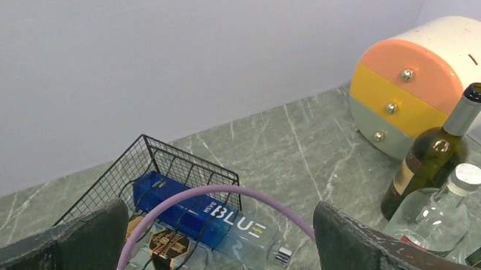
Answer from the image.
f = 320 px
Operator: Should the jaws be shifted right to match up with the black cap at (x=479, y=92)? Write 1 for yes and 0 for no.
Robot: 1
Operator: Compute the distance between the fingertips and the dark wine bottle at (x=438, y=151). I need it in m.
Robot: 0.43
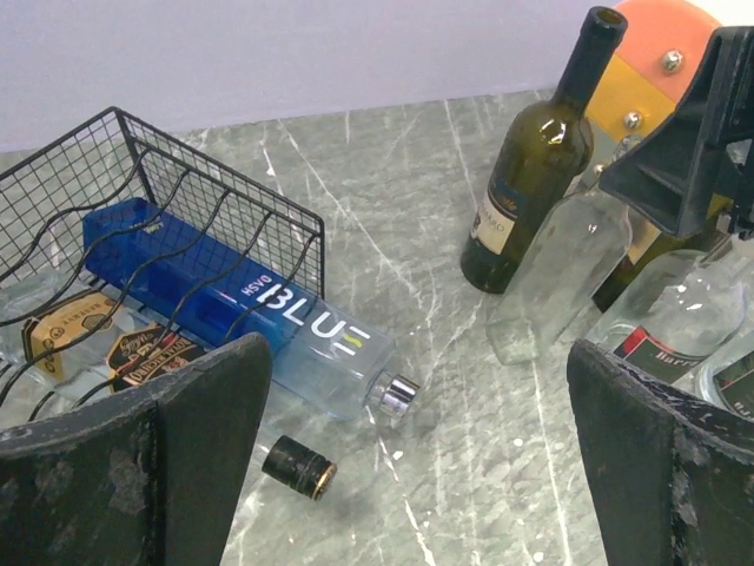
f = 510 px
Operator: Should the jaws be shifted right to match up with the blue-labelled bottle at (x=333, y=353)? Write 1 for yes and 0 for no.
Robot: 0
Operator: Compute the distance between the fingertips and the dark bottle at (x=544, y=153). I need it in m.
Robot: 0.31
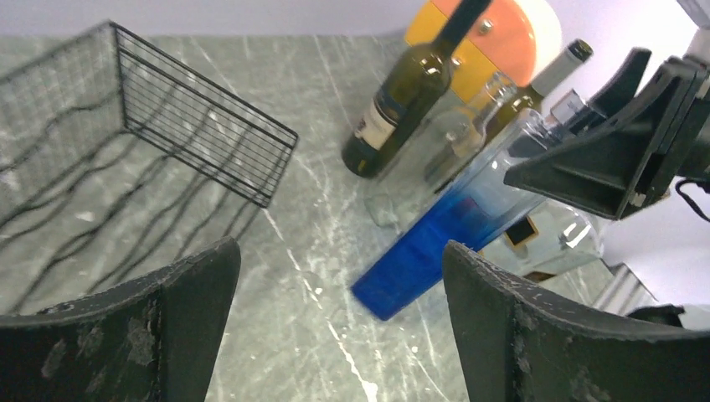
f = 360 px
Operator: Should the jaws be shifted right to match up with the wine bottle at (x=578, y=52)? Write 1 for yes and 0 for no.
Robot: 1
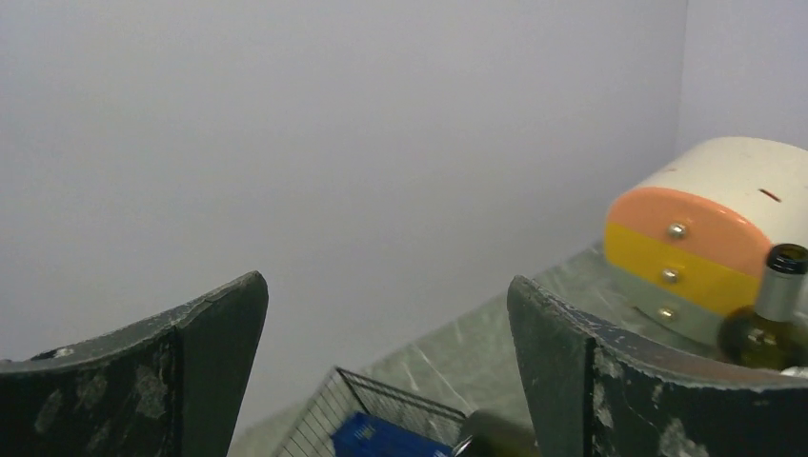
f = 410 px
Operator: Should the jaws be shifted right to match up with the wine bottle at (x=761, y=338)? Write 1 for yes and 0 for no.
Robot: 1
